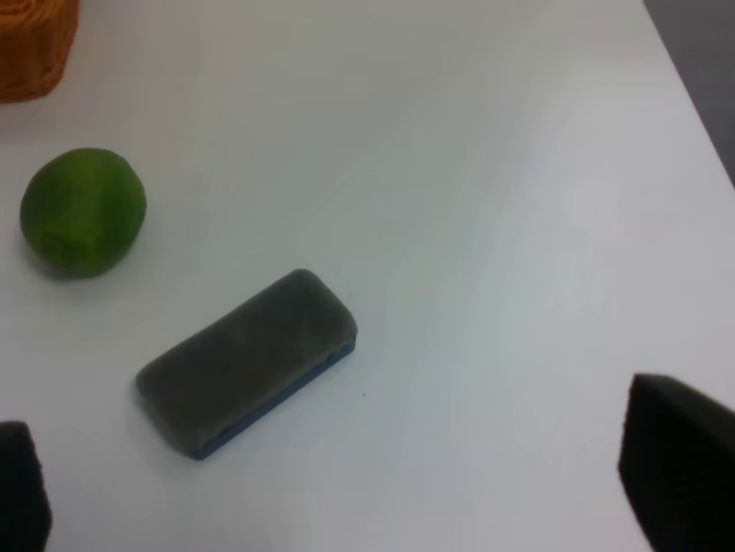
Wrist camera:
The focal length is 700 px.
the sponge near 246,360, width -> Around 2.0in
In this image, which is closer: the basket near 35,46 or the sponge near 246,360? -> The sponge
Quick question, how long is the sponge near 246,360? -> Around 4.1in
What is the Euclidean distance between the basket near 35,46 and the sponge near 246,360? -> Around 9.4in
